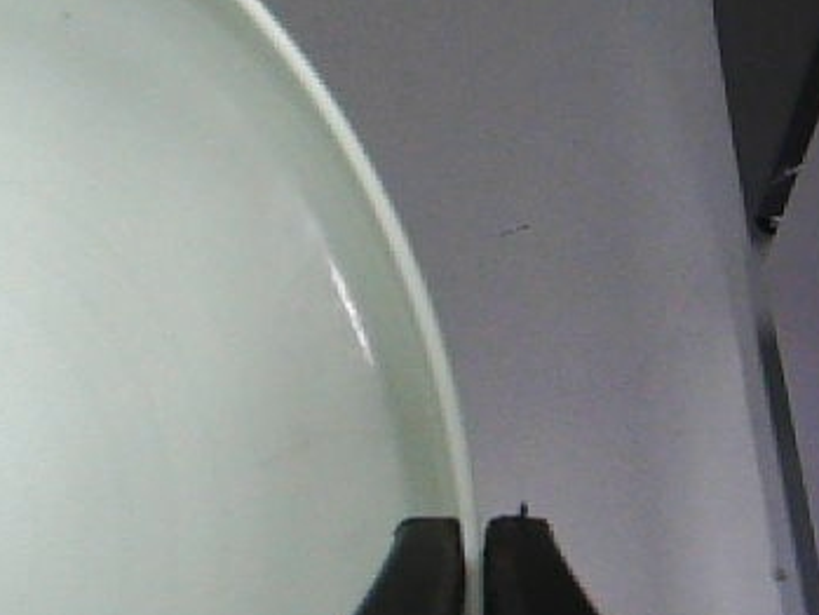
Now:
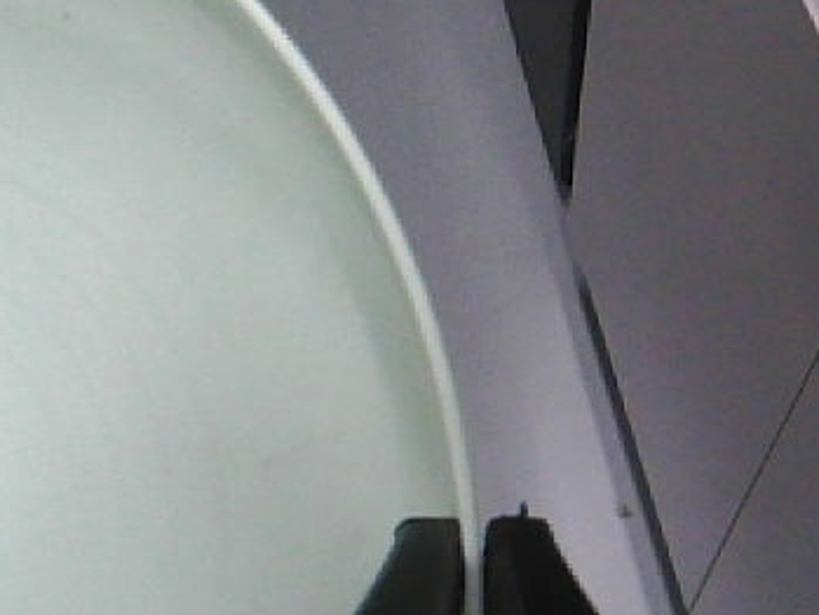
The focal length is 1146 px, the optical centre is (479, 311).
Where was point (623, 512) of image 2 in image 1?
[777, 574]
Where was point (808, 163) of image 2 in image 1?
out of view
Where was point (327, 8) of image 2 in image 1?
[532, 14]
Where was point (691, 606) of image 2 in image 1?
out of view
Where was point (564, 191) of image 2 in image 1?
[753, 231]
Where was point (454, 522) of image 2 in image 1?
on the gripper
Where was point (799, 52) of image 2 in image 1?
out of view
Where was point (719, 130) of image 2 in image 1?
out of view
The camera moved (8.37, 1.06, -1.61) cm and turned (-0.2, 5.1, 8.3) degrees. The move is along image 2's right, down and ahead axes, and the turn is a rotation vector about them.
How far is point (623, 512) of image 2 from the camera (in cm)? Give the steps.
In image 1: (777, 574)
Lens distortion: small
Corrected for the turn = (777, 574) rotated by (0.2, -5.1, -8.3) degrees = (704, 527)
Parallax in x = 704 - 623 = 81 px
Pixels from centre = 704 - 479 = 225 px
Depth = (focal length · move right - pixels from centre · move ahead) / parallax = (1146 · 8.37 - 225 · (-1.61)) / 81 = (9592.02 - (-362.25)) / 81 = 9954.27 / 81 = 122.9 cm
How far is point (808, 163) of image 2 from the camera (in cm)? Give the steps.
In image 1: out of view, so can't triangulate
Depth by eye ≈ 60.3 cm
